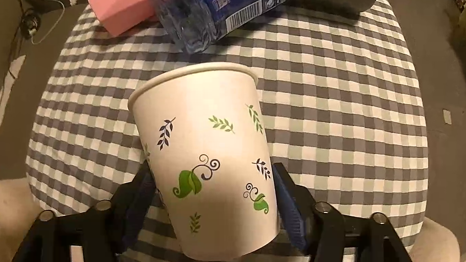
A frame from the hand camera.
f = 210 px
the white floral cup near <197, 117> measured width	2.1 inches
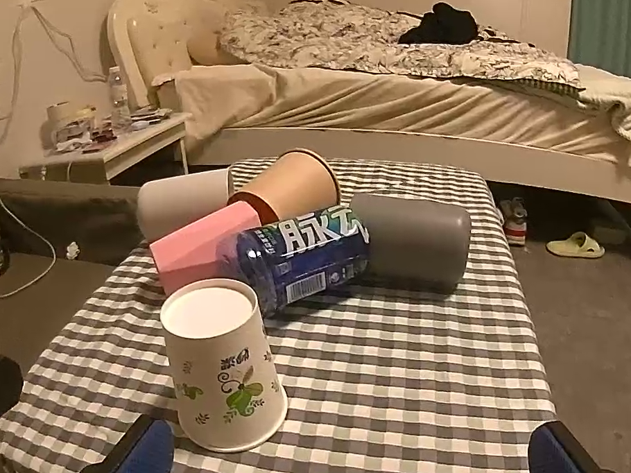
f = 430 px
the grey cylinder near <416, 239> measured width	3.2 inches
